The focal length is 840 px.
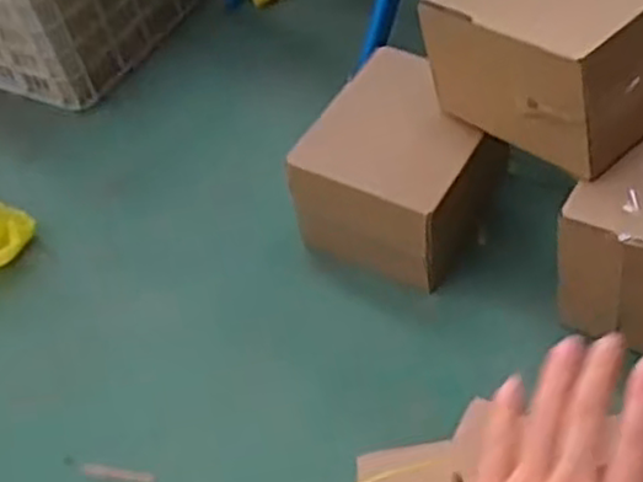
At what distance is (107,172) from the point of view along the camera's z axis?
136.7 cm

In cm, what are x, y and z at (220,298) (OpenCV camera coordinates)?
(-13.4, 7.7, 115.3)

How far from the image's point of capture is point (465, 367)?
0.989 meters

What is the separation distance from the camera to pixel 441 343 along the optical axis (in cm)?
102.7

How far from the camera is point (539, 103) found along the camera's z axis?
34.91 inches

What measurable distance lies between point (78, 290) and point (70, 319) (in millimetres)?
48

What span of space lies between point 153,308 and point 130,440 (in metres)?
0.191

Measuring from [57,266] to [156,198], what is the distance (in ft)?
0.574

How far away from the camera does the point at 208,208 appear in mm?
1264

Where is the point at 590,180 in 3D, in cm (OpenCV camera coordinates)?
(29.6, -6.7, 90.3)

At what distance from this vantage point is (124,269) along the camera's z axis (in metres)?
1.198

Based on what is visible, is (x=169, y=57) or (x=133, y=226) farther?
(x=169, y=57)

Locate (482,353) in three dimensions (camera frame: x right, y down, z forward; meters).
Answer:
(0.193, 0.135, 0.993)

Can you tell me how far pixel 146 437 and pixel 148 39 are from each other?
762mm

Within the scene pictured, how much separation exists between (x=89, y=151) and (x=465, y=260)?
0.672m

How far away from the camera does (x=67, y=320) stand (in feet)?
3.747

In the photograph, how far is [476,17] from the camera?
895 mm

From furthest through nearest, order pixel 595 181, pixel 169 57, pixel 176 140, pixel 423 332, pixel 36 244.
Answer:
pixel 169 57
pixel 176 140
pixel 36 244
pixel 423 332
pixel 595 181

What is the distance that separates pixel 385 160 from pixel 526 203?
0.211m

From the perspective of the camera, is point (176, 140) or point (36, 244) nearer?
point (36, 244)

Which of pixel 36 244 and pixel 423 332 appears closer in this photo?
pixel 423 332

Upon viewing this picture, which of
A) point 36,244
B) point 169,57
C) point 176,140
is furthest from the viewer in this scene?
point 169,57

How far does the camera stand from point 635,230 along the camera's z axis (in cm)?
86.0
